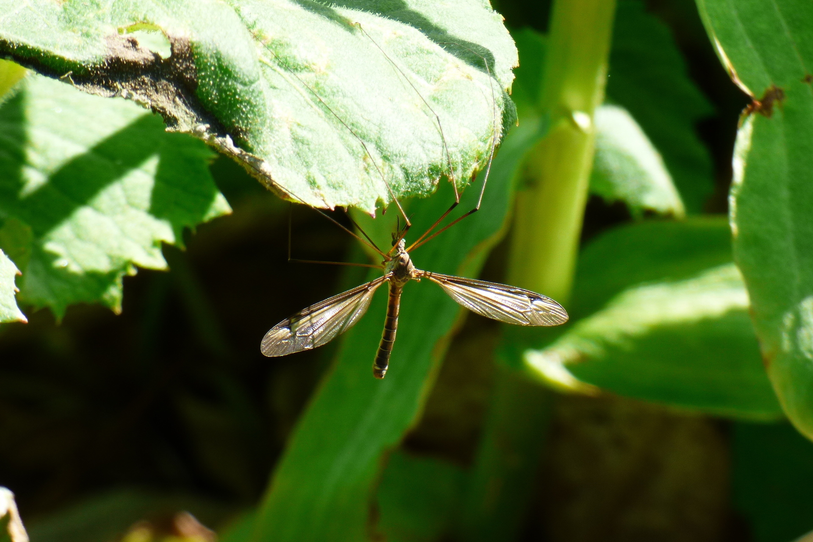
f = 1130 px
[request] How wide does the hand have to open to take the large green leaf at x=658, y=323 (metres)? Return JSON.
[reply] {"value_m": 0.023}
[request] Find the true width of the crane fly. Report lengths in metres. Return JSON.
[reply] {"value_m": 0.041}
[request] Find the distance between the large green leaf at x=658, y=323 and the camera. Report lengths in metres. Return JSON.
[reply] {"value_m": 0.148}
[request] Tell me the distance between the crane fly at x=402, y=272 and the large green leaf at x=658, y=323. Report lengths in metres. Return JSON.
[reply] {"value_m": 0.034}
